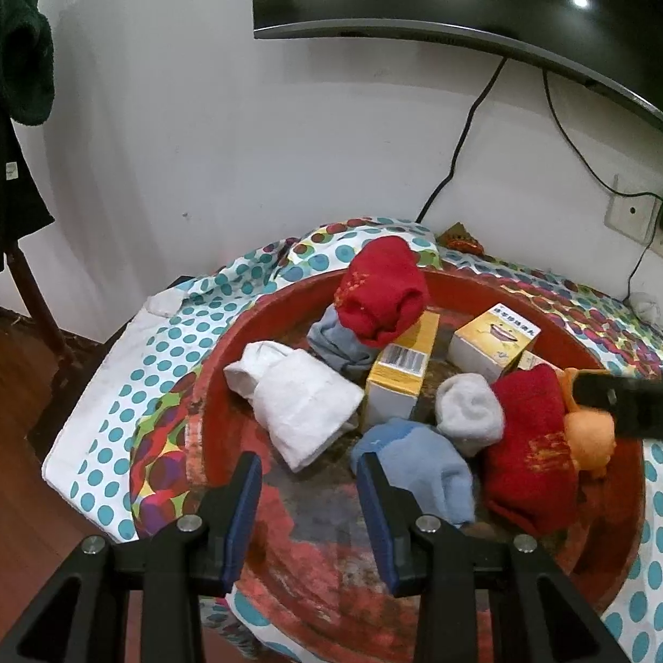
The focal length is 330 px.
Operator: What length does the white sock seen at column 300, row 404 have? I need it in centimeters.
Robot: I make the white sock seen at column 300, row 404 about 7.4 centimeters.
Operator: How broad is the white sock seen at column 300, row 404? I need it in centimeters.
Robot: 5.2 centimeters wide.
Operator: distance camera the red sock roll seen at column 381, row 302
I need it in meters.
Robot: 0.172 meters.
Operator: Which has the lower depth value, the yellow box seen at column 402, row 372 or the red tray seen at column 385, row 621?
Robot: The closer one is the red tray.
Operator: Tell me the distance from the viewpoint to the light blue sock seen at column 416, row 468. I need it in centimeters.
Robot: 14.3 centimeters, roughly.
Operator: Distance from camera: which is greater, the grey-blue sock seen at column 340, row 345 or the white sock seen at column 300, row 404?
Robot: The grey-blue sock is further.
